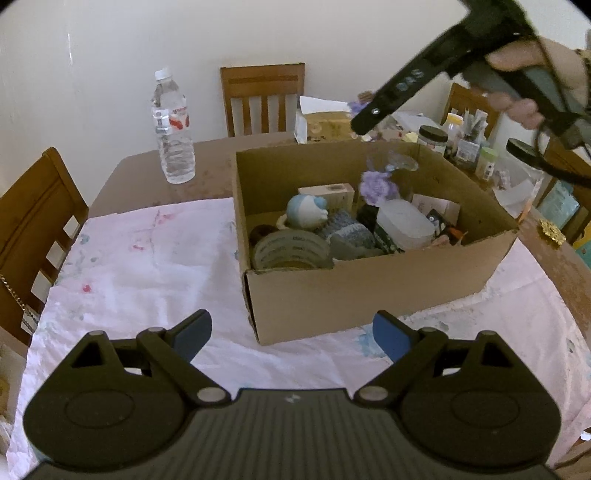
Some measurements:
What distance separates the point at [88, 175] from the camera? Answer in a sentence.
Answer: Its depth is about 118.5 centimeters.
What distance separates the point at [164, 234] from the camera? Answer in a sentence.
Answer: Its depth is about 36.3 centimeters.
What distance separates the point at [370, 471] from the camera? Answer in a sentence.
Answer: Its depth is about 3.4 centimeters.
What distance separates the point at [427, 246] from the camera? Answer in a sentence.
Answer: Its depth is about 25.6 centimeters.
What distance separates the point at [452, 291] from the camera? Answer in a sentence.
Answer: Its depth is about 26.5 centimeters.
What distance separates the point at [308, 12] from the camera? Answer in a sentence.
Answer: Its depth is about 90.8 centimeters.
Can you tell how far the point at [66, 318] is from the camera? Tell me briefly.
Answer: Somewhere near 25.2 centimeters.
